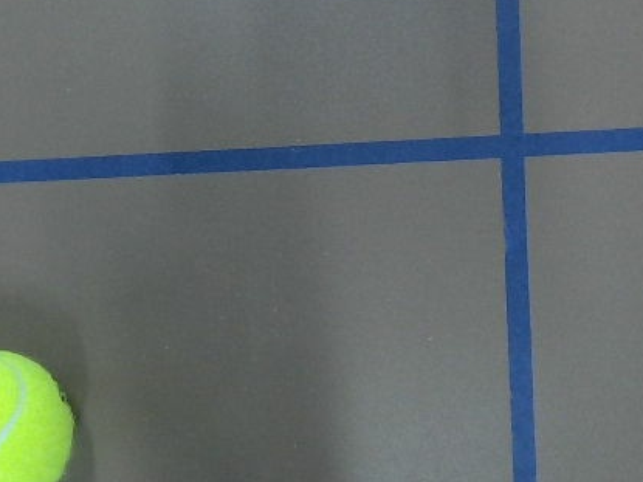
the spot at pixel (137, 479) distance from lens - 13 inches.
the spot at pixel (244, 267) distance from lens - 13 inches.
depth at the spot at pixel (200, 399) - 13 inches.
